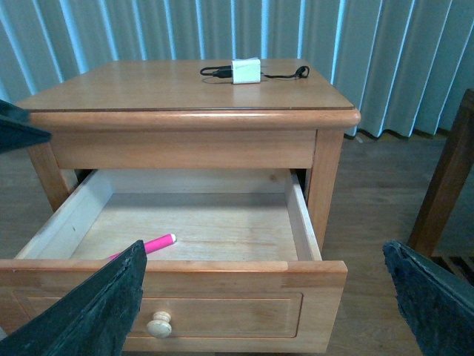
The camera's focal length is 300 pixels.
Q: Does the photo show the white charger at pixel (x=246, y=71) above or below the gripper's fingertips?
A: above
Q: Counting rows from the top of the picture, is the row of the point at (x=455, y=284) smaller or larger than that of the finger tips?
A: larger
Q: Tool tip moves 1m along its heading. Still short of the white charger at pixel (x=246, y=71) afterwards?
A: no
